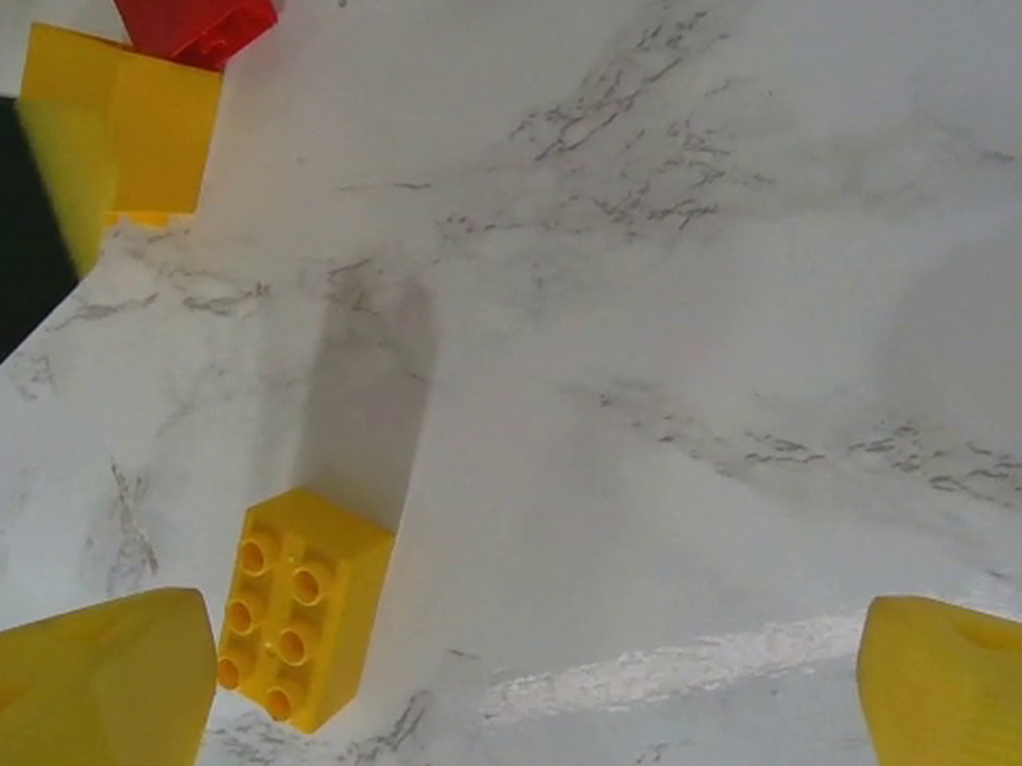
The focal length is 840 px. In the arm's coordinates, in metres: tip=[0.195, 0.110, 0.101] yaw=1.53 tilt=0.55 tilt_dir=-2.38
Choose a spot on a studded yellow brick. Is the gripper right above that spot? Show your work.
Studded yellow brick: pixel (159, 103)
Going straight down, the gripper lands at: (714, 462)
Error right in the picture ≈ -0.130 m
Error up in the picture ≈ 0.079 m
Picture right, in the arm's axes = (cos(yaw), sin(yaw)) = (cos(1.53), sin(1.53)) = (0.041, 0.999)
Picture up, in the arm's axes = (-sin(yaw), cos(yaw)) = (-0.999, 0.041)
Move = error right × picture right + error up × picture up = -0.130 × (0.041, 0.999) + 0.079 × (-0.999, 0.041) = (-0.084, -0.127) m
Goal = tip + move = (0.195, 0.110) + (-0.084, -0.127) = (0.111, -0.017) m
Distance to move = √((-0.084)² + (-0.127)²) = 0.152 m
Lined up (within 0.02 m)? 0.152 ≥ 0.02, so no
